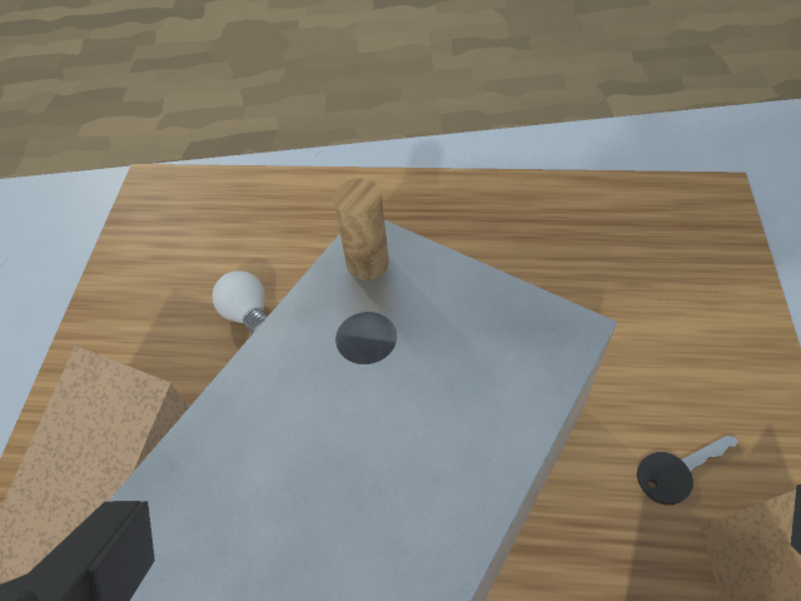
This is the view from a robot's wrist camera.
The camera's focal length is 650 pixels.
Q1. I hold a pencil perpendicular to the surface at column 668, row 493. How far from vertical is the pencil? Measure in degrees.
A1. 0 deg

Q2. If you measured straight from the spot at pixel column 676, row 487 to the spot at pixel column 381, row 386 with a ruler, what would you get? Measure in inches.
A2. 6 in

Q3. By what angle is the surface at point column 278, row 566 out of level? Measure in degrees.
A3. 0 deg

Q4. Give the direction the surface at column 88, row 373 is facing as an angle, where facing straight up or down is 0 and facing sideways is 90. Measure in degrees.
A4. 21 deg

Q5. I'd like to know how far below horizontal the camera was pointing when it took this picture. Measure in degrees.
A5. 55 deg

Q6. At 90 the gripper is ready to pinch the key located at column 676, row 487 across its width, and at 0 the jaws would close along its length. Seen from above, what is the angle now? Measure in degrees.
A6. 15 deg

